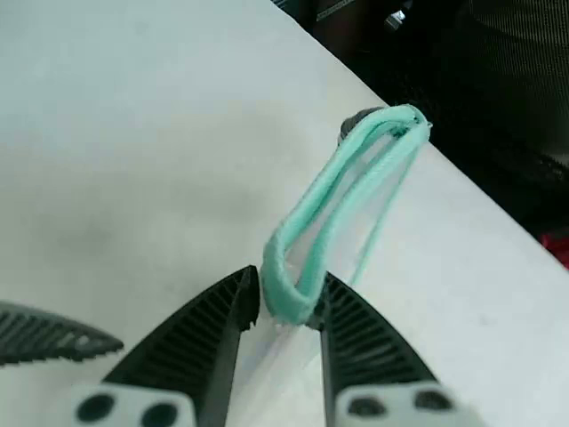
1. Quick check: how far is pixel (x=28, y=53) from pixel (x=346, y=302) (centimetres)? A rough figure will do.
Around 43 centimetres.
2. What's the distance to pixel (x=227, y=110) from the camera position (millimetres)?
Looks like 430 millimetres.
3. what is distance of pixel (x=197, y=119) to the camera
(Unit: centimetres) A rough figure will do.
Around 42 centimetres.
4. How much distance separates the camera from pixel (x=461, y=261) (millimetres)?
That's 434 millimetres.
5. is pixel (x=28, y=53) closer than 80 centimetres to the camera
yes
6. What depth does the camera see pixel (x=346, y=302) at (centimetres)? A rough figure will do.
Depth: 12 centimetres.
